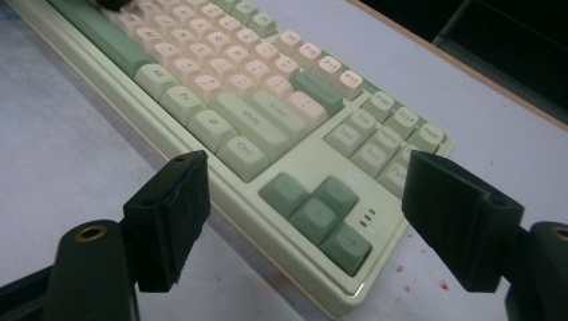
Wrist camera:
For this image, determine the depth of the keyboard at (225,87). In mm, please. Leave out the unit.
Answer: 180
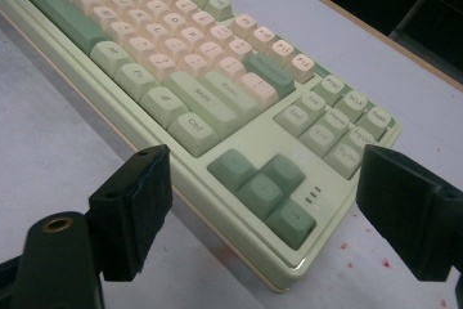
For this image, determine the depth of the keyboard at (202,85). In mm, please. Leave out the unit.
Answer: 172
